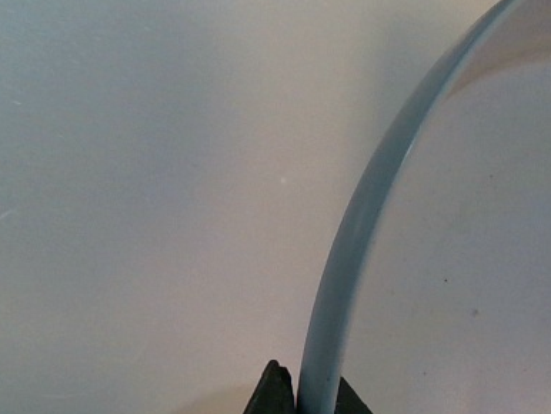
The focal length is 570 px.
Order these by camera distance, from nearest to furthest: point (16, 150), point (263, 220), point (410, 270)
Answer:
point (410, 270) → point (16, 150) → point (263, 220)

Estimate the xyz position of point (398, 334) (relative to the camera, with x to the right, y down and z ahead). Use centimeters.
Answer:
(2.6, 2.7, 11.9)

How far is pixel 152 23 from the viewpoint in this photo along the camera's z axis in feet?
1.19

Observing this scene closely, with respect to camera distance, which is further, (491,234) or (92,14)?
(92,14)

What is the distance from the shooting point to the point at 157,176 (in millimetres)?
350

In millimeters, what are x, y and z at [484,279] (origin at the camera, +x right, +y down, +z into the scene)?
(49, 17, 134)

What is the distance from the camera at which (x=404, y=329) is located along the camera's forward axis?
12.0 cm

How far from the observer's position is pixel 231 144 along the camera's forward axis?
385 mm

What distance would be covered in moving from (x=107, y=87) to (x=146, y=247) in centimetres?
9.7

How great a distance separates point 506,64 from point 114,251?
250 mm

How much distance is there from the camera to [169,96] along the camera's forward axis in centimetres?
36.3

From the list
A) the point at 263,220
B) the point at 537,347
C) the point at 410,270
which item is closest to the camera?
the point at 410,270

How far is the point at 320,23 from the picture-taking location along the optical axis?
17.42 inches

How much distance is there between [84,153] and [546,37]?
255 mm

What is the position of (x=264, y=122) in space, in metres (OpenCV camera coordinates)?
(-0.008, -0.058, 0.403)

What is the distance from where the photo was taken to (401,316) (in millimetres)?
120

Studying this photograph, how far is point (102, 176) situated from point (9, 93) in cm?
6.5

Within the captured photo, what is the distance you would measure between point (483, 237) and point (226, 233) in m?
0.25

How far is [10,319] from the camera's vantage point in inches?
11.33

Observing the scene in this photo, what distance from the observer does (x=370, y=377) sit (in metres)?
0.12

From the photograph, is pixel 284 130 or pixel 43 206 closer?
pixel 43 206

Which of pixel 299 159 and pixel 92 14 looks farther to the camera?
pixel 299 159

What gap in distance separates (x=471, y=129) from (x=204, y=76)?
0.28 meters
